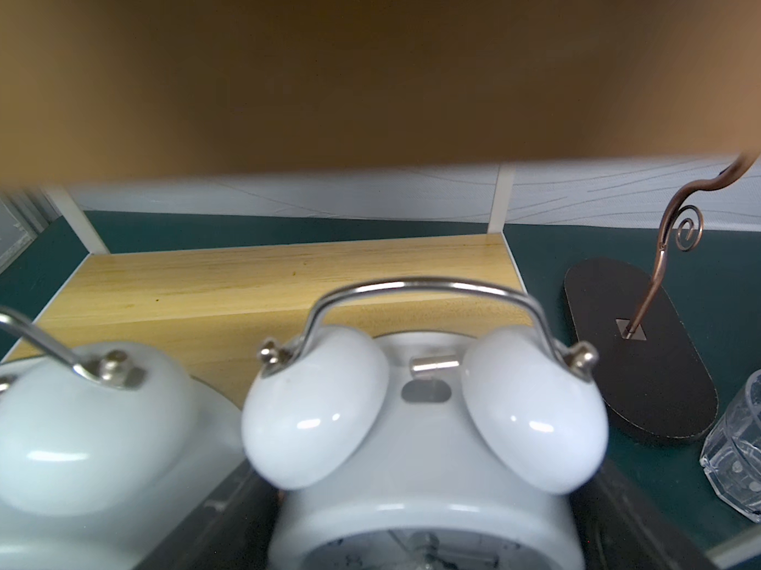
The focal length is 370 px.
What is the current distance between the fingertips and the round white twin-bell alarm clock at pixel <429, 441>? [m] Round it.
0.02

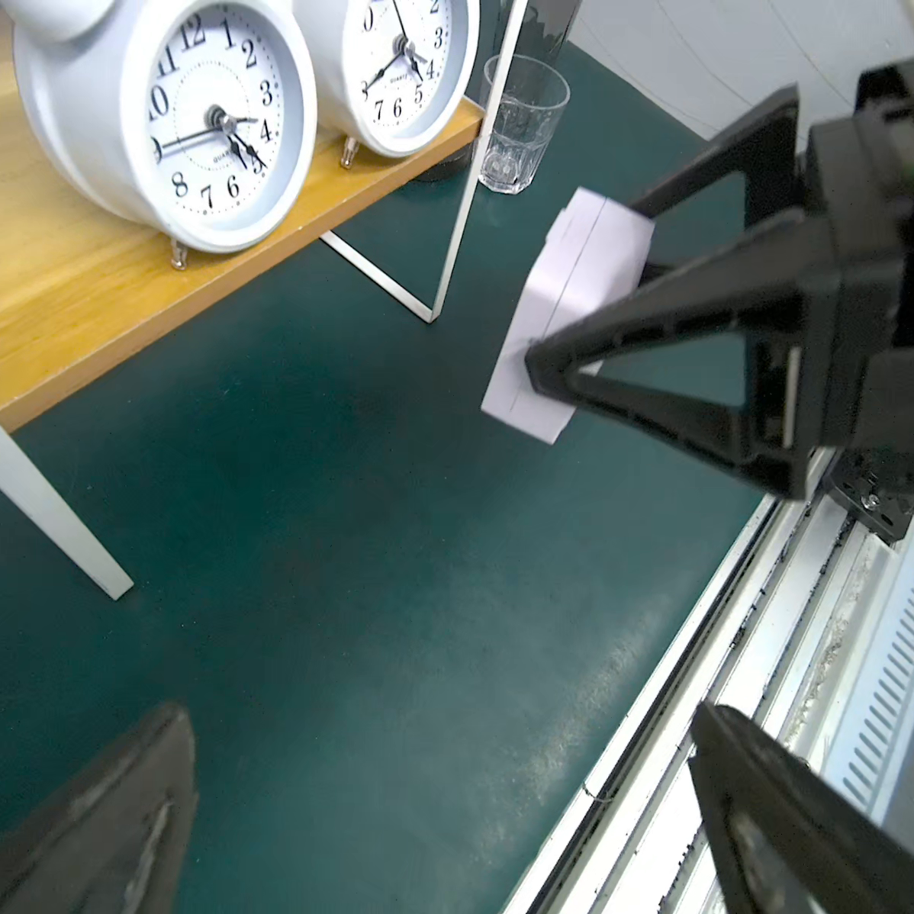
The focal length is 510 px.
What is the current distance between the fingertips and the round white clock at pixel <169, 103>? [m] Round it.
0.18

